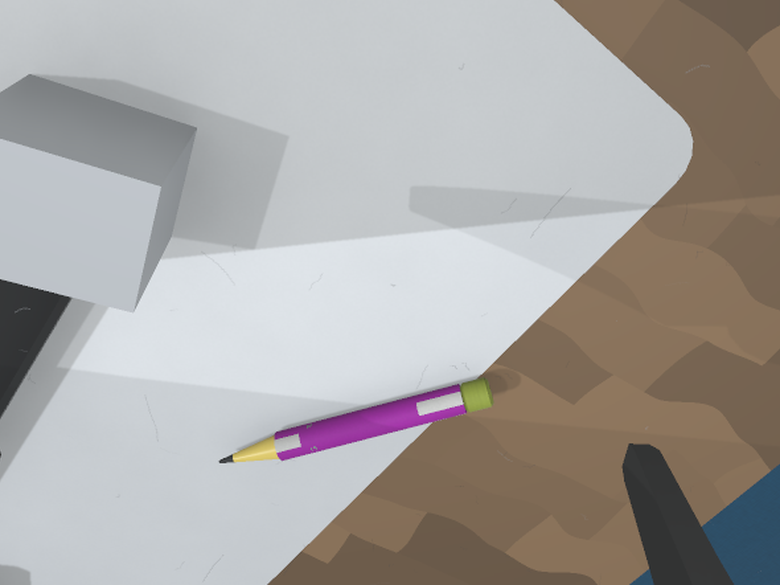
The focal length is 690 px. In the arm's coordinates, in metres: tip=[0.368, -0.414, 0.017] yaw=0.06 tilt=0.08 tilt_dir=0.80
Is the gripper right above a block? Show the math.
Block: pixel (78, 191)
Going straight down, the gripper lands at: (333, 168)
Error right in the picture ≈ -0.051 m
Error up in the picture ≈ 0.009 m, ignoring height (the point only appears below the landing spot because of the viewpoint)
Picture right, in the arm's axes = (cos(yaw), sin(yaw)) = (cos(0.06), sin(0.06)) = (0.998, 0.060)
Picture up, in the arm's axes = (-sin(yaw), cos(yaw)) = (-0.060, 0.998)
Move = error right × picture right + error up × picture up = -0.051 × (0.998, 0.060) + 0.009 × (-0.060, 0.998) = (-0.051, 0.006) m
Goal = tip + move = (0.368, -0.414) + (-0.051, 0.006) = (0.317, -0.408) m
Length of the move = √((-0.051)² + 0.006²) = 0.051 m
Lined up (within 0.02 m)? 0.051 ≥ 0.02, so no
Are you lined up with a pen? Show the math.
Pen: pixel (369, 422)
Going straight down, the gripper lands at: (333, 168)
Error right in the picture ≈ 0.009 m
Error up in the picture ≈ -0.082 m
Picture right, in the arm's axes = (cos(yaw), sin(yaw)) = (cos(0.06), sin(0.06)) = (0.998, 0.060)
Picture up, in the arm's axes = (-sin(yaw), cos(yaw)) = (-0.060, 0.998)
Move = error right × picture right + error up × picture up = 0.009 × (0.998, 0.060) + (-0.082) × (-0.060, 0.998) = (0.014, -0.081) m
Goal = tip + move = (0.368, -0.414) + (0.014, -0.081) = (0.382, -0.495) m
Length of the move = √(0.014² + (-0.081)²) = 0.082 m
Lined up (within 0.02 m)? 0.082 ≥ 0.02, so no
